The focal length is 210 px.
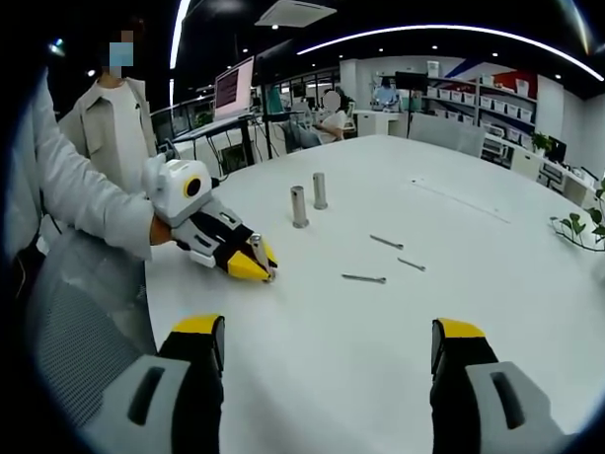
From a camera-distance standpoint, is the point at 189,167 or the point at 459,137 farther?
the point at 459,137

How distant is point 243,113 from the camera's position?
695mm

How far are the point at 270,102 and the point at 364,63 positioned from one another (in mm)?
5082

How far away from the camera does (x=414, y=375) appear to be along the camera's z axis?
125 millimetres

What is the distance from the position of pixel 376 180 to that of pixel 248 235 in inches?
14.02

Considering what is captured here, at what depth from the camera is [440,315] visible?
0.168m

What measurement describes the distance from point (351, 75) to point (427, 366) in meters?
6.505

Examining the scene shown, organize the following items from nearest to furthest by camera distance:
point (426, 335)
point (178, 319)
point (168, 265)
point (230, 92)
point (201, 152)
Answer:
point (426, 335) < point (178, 319) < point (168, 265) < point (230, 92) < point (201, 152)

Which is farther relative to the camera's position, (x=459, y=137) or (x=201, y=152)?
(x=201, y=152)

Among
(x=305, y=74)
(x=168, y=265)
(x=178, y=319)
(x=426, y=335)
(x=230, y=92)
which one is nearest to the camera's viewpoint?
(x=426, y=335)

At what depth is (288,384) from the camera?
0.456ft

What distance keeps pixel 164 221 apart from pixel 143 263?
17.0 centimetres

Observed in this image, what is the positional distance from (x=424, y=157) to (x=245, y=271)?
734 millimetres

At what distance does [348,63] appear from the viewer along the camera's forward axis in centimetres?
454.0

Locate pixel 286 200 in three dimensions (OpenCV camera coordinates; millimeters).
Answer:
(-32, -53, 423)

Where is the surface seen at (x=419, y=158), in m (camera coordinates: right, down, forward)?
(0.413, -0.248, 0.628)

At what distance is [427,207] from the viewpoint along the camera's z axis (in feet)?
1.138

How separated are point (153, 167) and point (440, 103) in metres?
5.708

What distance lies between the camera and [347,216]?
34.8cm

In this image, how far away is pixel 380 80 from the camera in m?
4.335

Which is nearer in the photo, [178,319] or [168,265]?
[178,319]

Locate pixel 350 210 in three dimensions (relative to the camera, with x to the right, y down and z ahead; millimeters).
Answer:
(86, -29, 364)

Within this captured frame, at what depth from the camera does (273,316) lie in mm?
203
